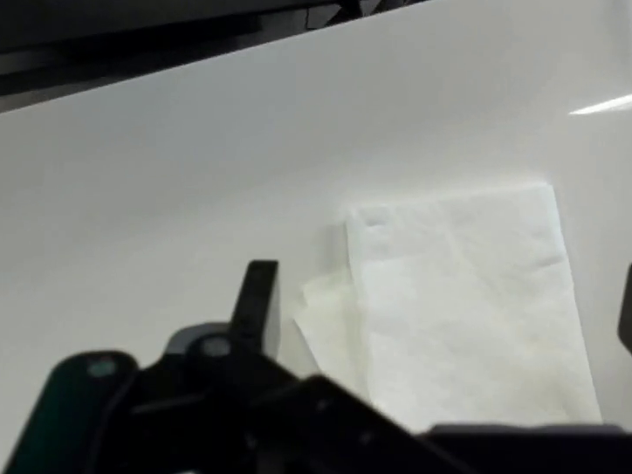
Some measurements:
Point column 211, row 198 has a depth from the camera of 33.7 centimeters.
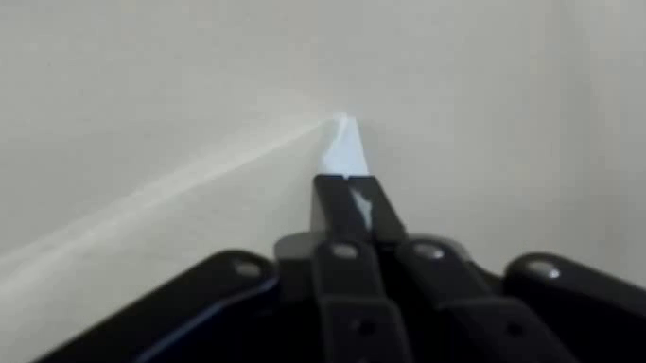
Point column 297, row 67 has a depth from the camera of 26.6 centimeters.
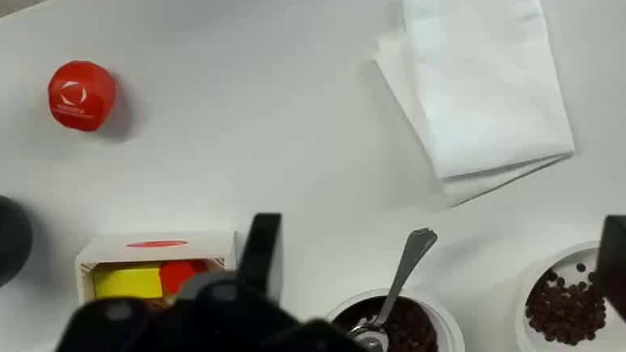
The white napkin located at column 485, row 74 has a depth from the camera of 54.1 centimeters.
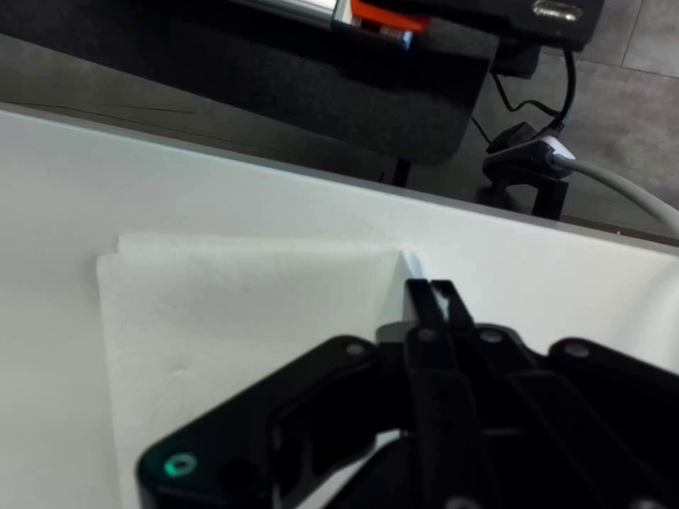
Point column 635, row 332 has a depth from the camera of 26.1 centimeters.
